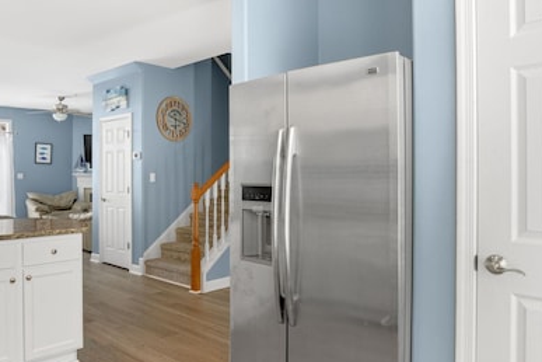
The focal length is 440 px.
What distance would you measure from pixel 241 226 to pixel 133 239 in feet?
12.2

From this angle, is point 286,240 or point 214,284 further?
point 214,284

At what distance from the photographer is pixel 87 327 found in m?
3.52

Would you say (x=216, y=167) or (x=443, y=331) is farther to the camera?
(x=216, y=167)

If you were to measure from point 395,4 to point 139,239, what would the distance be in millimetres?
4191

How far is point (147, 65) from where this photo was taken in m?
5.59

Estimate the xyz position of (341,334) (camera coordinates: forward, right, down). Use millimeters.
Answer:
(1924, 290, 661)

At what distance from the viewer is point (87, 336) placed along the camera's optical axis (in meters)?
3.33

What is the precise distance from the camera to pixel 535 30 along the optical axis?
1.66 metres

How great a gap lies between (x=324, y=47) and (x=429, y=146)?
139 centimetres

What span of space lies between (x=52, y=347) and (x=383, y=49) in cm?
280

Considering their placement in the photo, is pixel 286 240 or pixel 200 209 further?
pixel 200 209

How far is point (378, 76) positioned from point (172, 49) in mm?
3716

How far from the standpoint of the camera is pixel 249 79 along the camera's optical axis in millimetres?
2492

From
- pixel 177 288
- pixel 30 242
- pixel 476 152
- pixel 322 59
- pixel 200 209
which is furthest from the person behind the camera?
pixel 200 209

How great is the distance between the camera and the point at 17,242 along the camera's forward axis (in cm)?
248

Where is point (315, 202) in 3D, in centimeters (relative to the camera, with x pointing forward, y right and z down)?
(200, 19, 10)

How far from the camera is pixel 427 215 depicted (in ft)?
6.13

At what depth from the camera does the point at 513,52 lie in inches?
67.0

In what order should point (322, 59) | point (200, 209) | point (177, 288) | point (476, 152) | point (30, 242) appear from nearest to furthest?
point (476, 152)
point (30, 242)
point (322, 59)
point (177, 288)
point (200, 209)

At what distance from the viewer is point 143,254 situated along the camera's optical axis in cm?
557

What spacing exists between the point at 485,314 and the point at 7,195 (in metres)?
9.20

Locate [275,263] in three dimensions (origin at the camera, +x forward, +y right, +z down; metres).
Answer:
(2.07, 0.01, 0.39)
